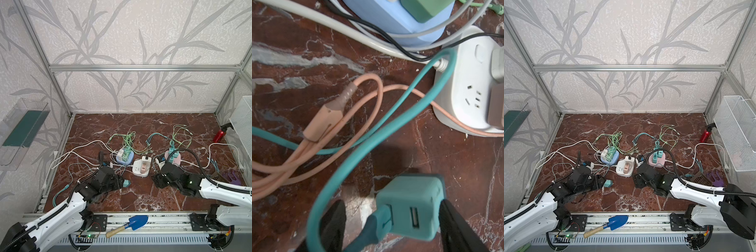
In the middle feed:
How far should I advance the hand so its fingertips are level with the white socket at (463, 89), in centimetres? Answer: Approx. 8.7 centimetres
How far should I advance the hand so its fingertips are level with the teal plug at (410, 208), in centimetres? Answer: Approx. 0.5 centimetres
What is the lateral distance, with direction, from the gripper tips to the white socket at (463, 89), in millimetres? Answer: 69 millimetres right
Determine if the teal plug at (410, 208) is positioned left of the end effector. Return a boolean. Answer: False
